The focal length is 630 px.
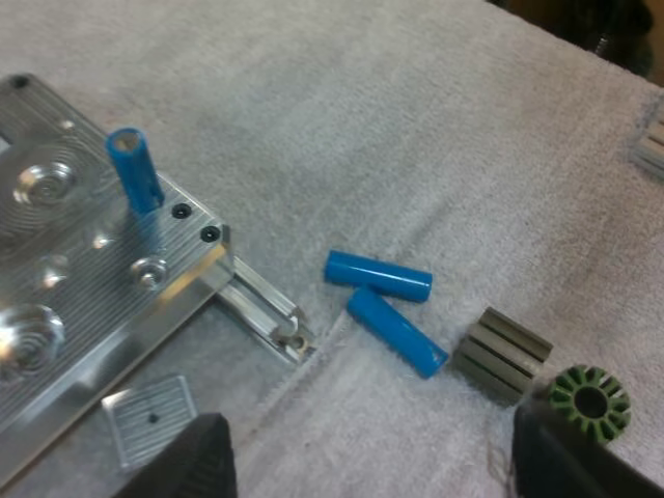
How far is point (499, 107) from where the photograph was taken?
18.62 inches

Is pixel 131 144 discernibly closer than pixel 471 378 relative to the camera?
Yes

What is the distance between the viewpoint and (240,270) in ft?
1.191

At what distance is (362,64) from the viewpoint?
0.488m

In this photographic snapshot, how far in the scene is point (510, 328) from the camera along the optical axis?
0.342 meters

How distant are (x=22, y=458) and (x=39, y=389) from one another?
0.039m

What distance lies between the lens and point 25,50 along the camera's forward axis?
0.476m

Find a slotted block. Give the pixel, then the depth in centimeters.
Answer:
[503, 353], 33.4 centimeters

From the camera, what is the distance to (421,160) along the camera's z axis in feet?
1.452

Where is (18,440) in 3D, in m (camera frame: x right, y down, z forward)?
(-0.147, 0.081, 0.287)

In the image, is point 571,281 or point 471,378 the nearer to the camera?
point 471,378

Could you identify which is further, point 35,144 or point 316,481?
point 35,144

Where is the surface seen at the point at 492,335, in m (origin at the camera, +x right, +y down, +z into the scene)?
(0.079, 0.040, 0.338)

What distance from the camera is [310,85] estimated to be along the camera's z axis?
47.4 centimetres

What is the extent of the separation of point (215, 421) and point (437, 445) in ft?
0.858

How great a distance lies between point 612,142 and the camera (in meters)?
0.461

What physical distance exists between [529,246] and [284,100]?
204 millimetres

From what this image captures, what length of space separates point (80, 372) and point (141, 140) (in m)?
0.114
